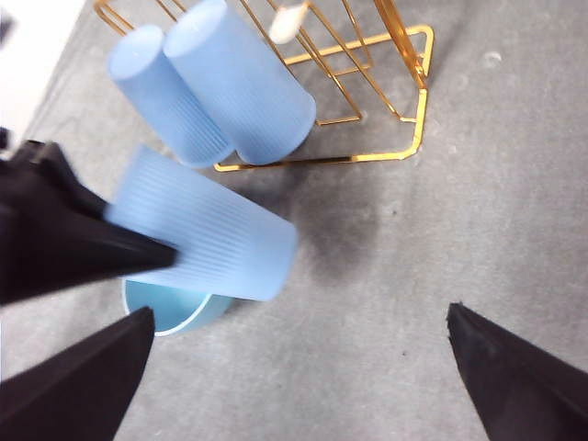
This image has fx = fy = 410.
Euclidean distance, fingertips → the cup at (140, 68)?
around 270 millimetres
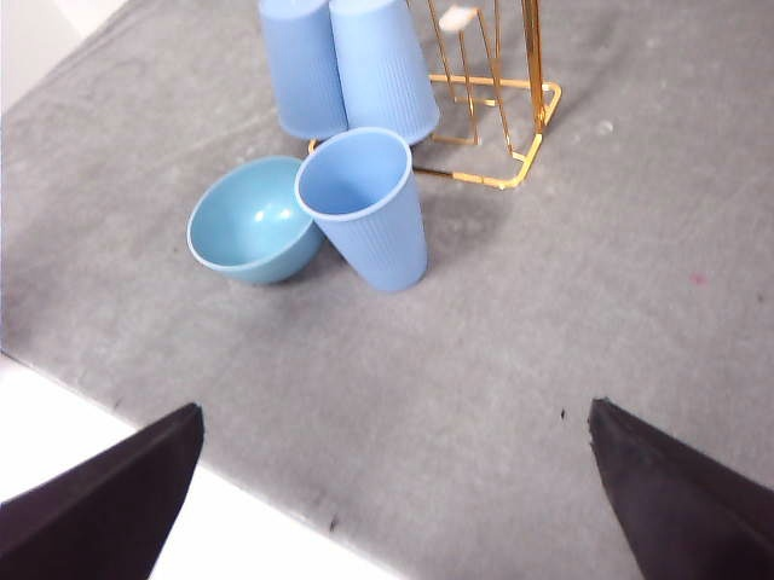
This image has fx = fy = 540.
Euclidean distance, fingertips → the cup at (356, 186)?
around 310 millimetres
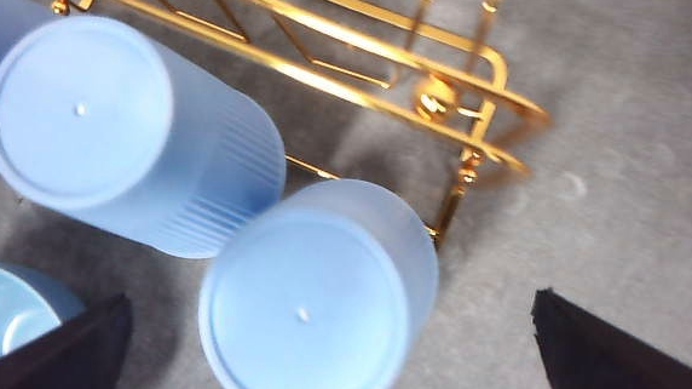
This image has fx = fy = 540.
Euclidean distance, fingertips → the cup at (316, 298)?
around 20 millimetres
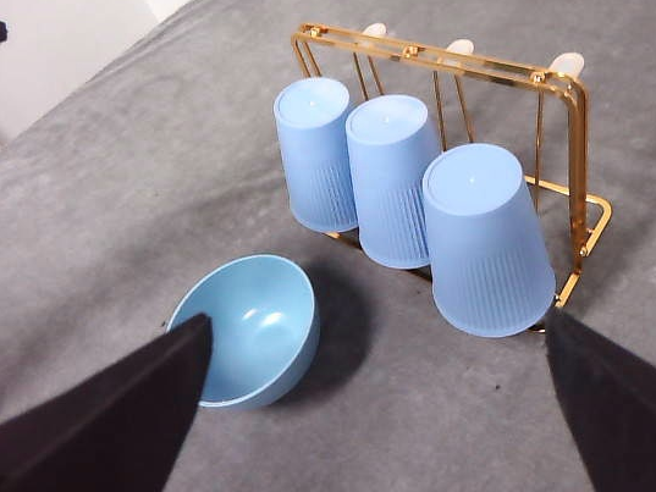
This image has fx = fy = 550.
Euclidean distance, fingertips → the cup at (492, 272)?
around 200 millimetres
